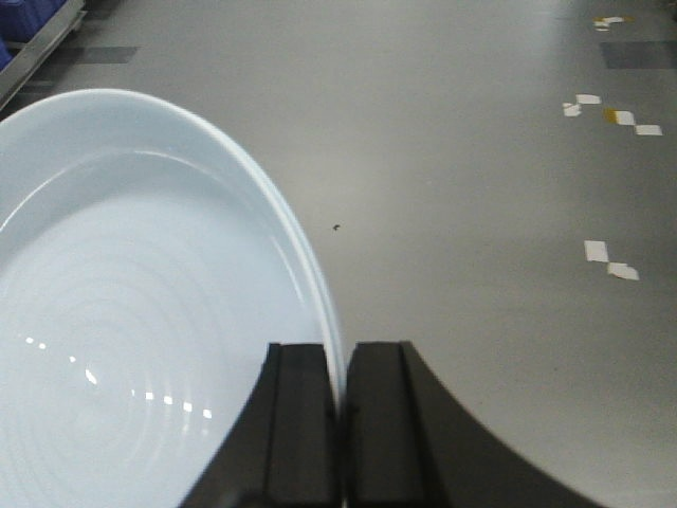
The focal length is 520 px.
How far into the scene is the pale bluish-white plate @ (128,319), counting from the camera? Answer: About 0.162 m from the camera.
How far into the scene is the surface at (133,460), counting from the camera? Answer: About 0.147 m from the camera.
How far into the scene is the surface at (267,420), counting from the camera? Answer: About 0.087 m from the camera.
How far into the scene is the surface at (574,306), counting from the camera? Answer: About 1.241 m from the camera.
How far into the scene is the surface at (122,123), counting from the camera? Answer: About 0.149 m from the camera.
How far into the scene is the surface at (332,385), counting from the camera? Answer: About 0.099 m from the camera.
